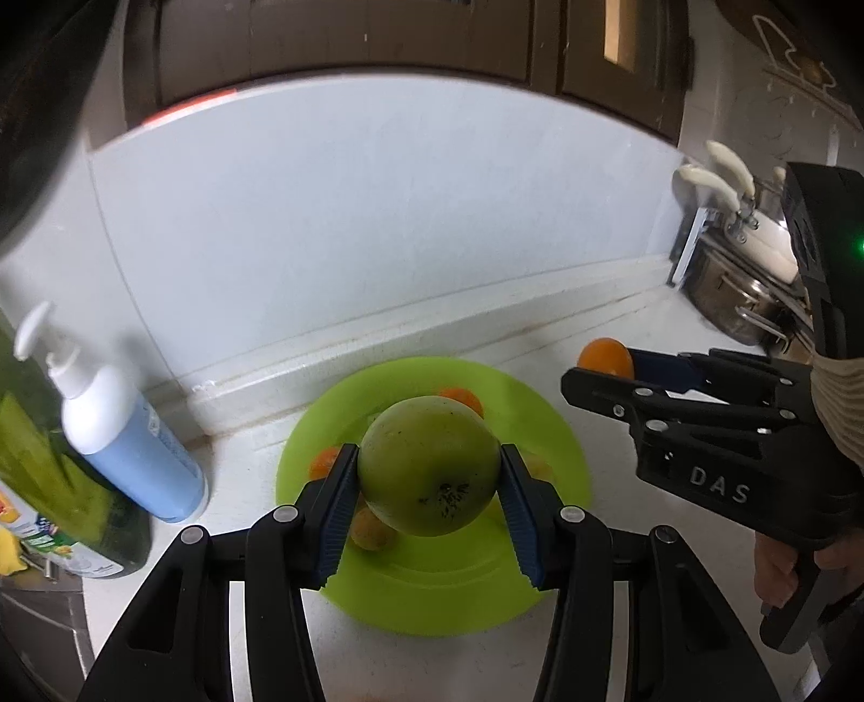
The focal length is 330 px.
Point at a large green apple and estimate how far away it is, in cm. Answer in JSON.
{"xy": [430, 459], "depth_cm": 9.1}
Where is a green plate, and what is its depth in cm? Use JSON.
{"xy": [454, 584], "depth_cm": 17.1}
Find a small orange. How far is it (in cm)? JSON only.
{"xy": [604, 354], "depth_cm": 14.8}
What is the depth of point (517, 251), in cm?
30.0
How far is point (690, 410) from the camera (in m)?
0.086
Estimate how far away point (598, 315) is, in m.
0.395
